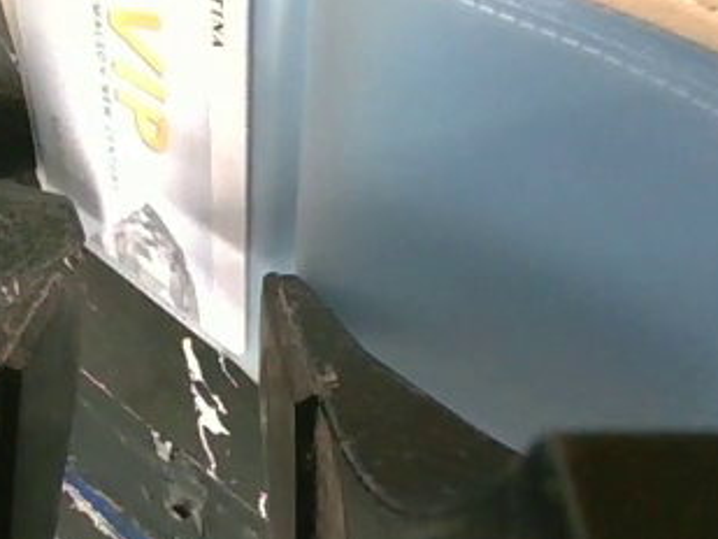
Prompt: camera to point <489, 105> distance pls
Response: approximately 4.3 inches

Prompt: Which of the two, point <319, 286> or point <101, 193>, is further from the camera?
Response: point <101, 193>

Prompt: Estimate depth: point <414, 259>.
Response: approximately 5.1 inches

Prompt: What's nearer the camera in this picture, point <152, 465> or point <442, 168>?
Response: point <442, 168>

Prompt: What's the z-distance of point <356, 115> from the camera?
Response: approximately 4.8 inches

